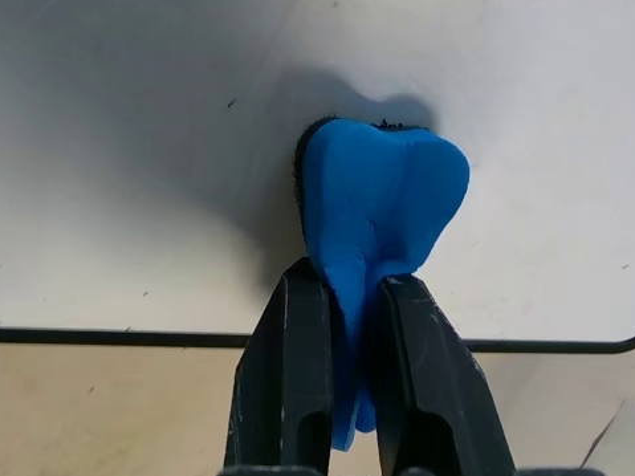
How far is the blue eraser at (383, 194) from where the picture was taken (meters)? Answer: Approximately 0.107 m.
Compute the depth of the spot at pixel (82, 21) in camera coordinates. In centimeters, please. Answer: Approximately 9.7 cm.
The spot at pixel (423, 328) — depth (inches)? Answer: Approximately 3.7 in.
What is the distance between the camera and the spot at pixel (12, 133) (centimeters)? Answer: Approximately 10.4 cm.
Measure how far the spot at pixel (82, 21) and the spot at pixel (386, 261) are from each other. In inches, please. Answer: Approximately 3.0 in.
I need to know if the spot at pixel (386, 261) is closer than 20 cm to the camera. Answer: Yes.
